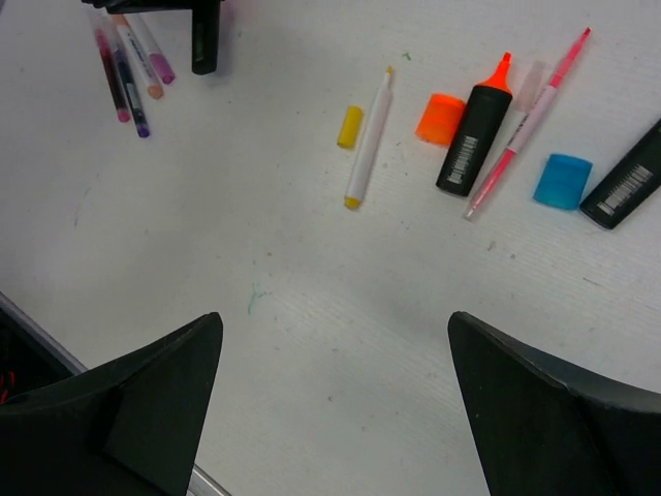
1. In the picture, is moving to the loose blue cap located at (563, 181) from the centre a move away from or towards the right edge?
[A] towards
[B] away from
A
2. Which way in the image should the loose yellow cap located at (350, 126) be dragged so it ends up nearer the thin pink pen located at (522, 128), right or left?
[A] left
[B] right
B
